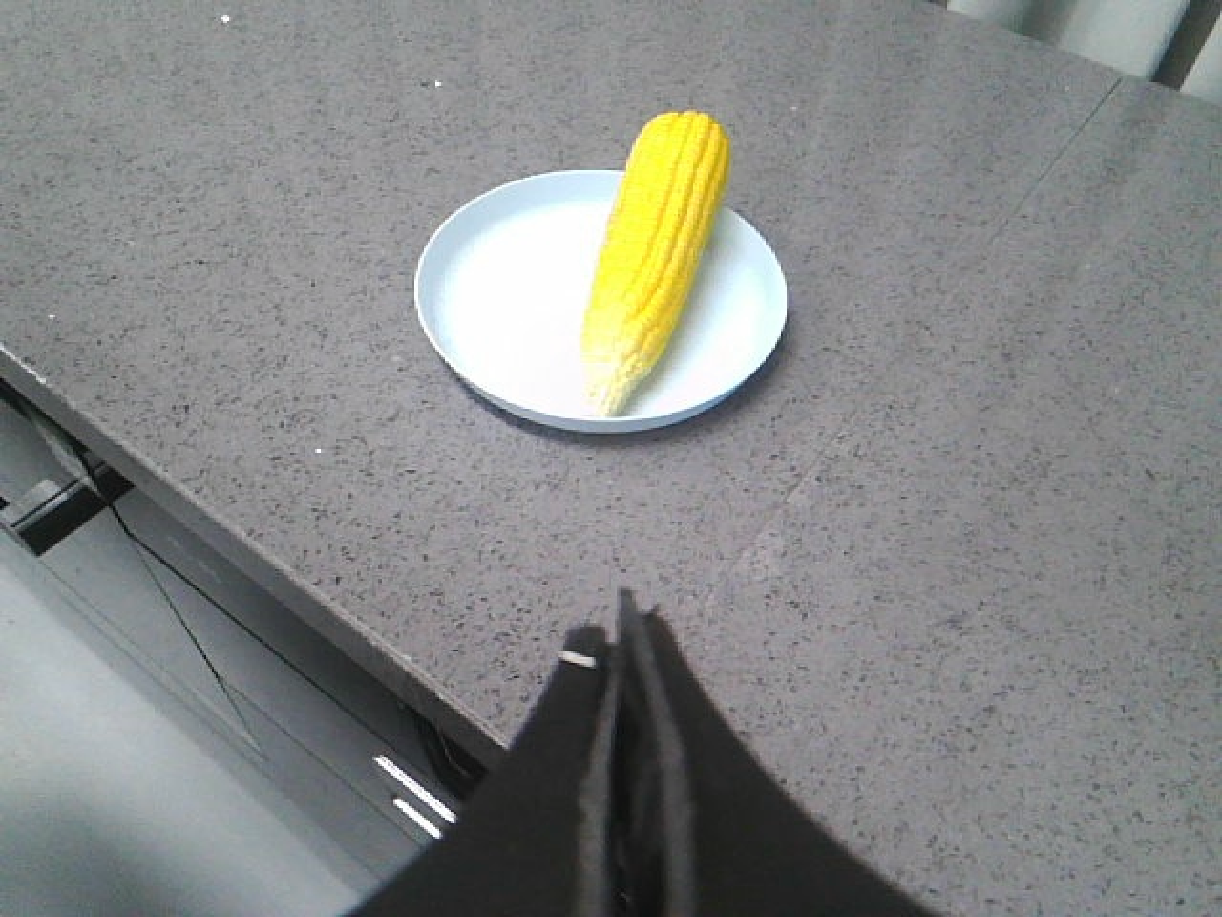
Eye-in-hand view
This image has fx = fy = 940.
In reality, the corn at pixel (676, 170) is 4.6 cm wide.
